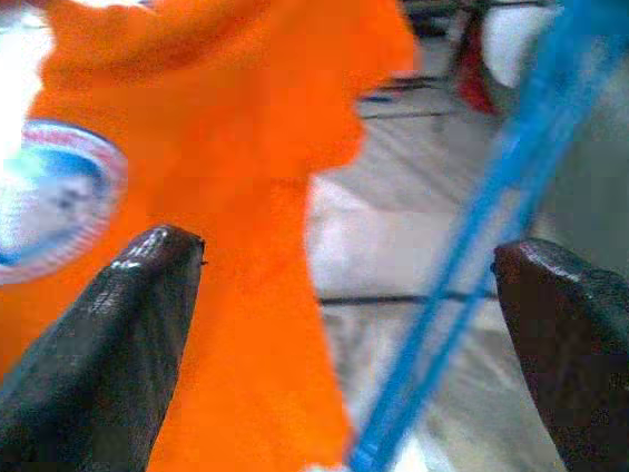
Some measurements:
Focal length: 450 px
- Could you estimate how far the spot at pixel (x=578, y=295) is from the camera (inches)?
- 3 in
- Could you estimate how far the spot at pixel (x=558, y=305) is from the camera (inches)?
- 3 in
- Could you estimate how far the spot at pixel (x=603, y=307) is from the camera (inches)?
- 3 in
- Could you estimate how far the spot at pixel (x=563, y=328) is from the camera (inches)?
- 3 in
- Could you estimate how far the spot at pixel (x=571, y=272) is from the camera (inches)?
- 3 in
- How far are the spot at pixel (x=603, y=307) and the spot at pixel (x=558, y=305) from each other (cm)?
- 1 cm
